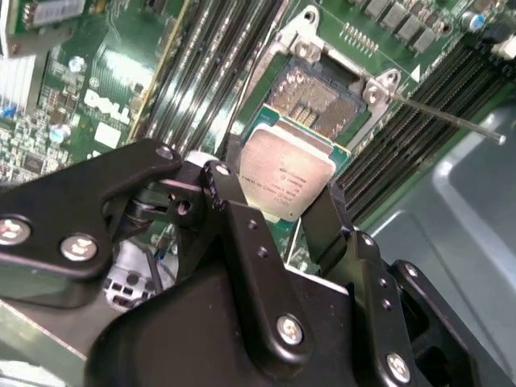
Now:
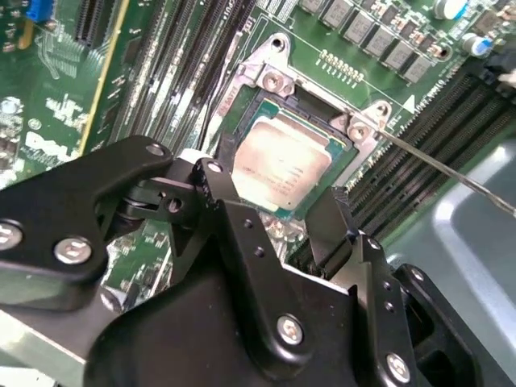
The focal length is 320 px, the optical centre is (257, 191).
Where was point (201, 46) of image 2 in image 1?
[246, 16]
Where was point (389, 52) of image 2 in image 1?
[401, 25]
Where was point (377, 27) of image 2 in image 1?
[392, 3]
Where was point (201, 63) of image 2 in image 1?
[244, 31]
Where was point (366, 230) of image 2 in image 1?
[374, 188]
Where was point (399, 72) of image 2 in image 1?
[409, 43]
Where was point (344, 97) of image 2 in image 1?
[361, 65]
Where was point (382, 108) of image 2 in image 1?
[393, 76]
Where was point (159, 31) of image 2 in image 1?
[210, 2]
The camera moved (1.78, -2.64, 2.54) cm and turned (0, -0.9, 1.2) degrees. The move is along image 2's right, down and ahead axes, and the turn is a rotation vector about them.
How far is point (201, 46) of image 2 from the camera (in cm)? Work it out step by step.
Same point in image 1: (246, 16)
Lens distortion: small
Without the rotation = (246, 16) rotated by (0, 0.9, -1.2) degrees = (247, 16)
Parallax in x = 247 - 201 = 46 px
Pixels from centre = 247 - 257 = -10 px
Depth = (focal length * move right - pixels from centre * move ahead) / parallax = (320 * 1.78 - (-10) * 2.54) / 46 = (569.6 - (-25.4)) / 46 = 595 / 46 = 12.9 cm
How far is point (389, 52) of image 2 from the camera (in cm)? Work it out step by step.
Same point in image 1: (401, 25)
Lens distortion: small
Without the rotation = (401, 25) rotated by (0, 0.9, -1.2) degrees = (404, 21)
Parallax in y = 21 - 52 = -31 px
Pixels from centre = 21 - 191 = -170 px
Depth = (focal length * move down - pixels from centre * move ahead) / parallax = (320 * (-2.64) - (-170) * 2.54) / (-31) = (-844.8 - (-431.8)) / (-31) = -413 / (-31) = 13.3 cm
